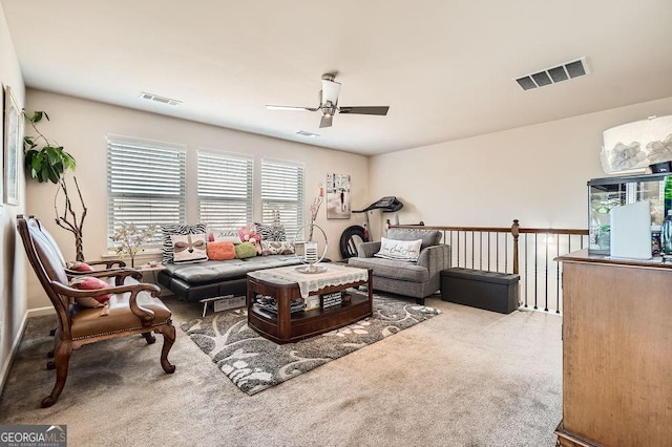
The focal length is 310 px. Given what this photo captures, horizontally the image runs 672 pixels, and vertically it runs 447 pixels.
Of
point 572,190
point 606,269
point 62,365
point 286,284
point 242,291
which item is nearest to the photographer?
point 606,269

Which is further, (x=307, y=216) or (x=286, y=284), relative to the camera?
(x=307, y=216)

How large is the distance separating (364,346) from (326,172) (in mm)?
4452

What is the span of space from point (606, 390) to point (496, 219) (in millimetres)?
4415

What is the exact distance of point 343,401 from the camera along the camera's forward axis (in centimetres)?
195

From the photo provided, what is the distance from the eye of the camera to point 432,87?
3.49 meters

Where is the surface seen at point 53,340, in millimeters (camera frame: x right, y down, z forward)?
(-2622, 1085, 2879)

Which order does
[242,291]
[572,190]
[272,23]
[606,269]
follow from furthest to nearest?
[572,190] → [242,291] → [272,23] → [606,269]

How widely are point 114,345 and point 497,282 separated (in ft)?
13.4

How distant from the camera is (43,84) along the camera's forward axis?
136 inches

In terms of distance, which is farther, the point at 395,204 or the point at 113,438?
the point at 395,204

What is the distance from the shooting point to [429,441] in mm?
1604

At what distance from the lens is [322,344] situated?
109 inches

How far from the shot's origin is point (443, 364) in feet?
8.00

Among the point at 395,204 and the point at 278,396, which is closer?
the point at 278,396

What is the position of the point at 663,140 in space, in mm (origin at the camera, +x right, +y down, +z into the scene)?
(1424, -363, 1353)

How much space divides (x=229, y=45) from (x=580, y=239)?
5116mm

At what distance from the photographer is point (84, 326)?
2018 millimetres

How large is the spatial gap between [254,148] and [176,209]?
169 cm

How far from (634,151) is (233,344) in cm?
300

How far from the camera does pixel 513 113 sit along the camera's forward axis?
439cm

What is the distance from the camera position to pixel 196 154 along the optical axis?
15.9 ft

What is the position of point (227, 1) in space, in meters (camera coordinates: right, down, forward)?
(-0.74, -1.51, 2.11)
